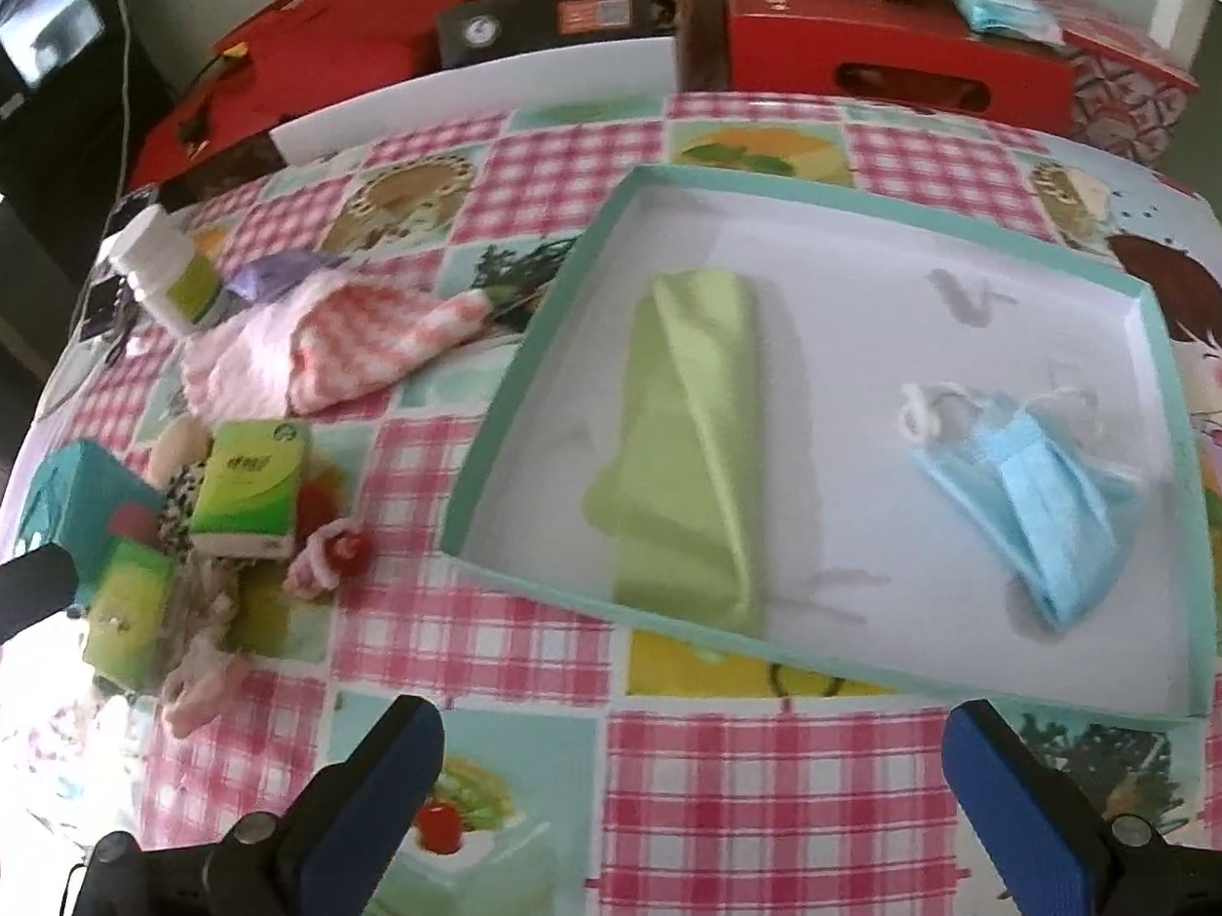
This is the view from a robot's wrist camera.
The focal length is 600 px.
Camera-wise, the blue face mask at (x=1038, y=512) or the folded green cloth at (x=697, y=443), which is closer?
the blue face mask
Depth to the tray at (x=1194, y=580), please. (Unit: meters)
approx. 0.178 m
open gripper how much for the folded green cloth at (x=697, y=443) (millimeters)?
approx. 58 mm
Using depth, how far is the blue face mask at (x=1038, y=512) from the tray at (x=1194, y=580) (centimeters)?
approx. 8.4 cm
